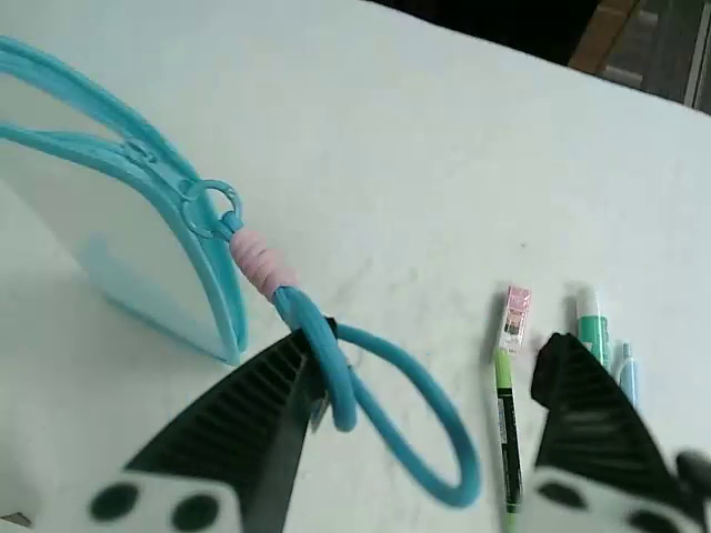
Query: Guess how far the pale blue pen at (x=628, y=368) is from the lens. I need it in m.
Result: 0.358 m
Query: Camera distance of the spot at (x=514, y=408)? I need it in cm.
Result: 34.8 cm
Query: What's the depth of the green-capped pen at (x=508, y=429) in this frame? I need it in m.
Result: 0.333 m
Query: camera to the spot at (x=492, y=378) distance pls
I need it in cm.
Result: 35.6 cm
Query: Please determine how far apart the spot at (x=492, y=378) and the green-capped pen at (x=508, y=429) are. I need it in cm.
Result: 3.7 cm
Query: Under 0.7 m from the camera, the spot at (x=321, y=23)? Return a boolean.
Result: true
